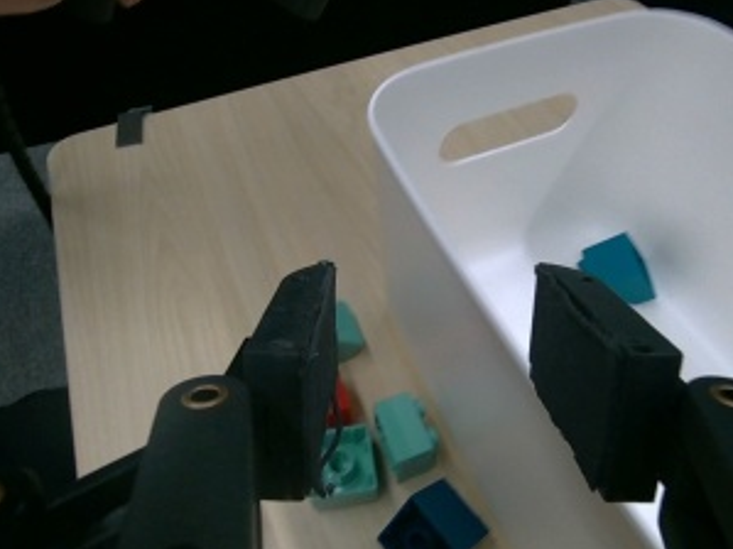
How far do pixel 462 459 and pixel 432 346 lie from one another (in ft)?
0.24

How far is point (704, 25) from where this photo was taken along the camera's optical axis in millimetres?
243

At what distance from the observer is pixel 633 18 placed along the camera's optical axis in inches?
9.85

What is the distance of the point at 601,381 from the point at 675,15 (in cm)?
25.3

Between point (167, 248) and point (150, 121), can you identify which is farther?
point (150, 121)

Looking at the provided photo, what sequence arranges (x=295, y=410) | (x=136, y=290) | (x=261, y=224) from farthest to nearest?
(x=261, y=224) → (x=136, y=290) → (x=295, y=410)

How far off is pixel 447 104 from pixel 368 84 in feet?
0.83

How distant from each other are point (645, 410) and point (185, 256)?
0.34 metres

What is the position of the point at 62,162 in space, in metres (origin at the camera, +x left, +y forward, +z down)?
(0.240, 0.429, -0.089)

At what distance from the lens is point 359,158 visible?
0.42 metres

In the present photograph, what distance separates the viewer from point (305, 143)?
43.2 centimetres

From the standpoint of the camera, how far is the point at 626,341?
7.0cm

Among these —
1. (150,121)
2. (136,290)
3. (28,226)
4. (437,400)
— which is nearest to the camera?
(437,400)

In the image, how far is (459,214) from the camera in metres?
0.31

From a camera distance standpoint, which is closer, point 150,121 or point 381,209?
point 381,209

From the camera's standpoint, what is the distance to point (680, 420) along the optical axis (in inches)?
2.66

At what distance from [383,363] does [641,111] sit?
20.1cm

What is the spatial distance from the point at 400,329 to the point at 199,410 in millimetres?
243

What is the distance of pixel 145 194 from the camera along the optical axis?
0.40 meters

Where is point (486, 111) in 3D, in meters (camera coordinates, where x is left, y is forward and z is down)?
(-0.059, 0.258, -0.080)

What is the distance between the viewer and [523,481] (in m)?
0.18

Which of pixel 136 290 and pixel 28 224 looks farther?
pixel 28 224

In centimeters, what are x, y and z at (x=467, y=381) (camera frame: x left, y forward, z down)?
(-3.9, 20.2, 4.1)
